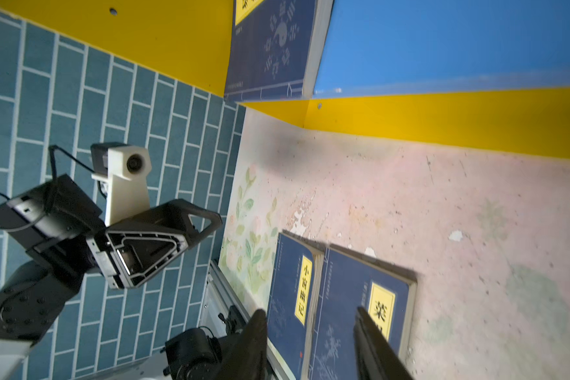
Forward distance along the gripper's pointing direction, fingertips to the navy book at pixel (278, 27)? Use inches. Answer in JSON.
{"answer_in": 6.9}
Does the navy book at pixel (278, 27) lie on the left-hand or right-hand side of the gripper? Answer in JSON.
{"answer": "left"}
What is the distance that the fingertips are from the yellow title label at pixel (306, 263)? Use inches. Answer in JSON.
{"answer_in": 9.9}
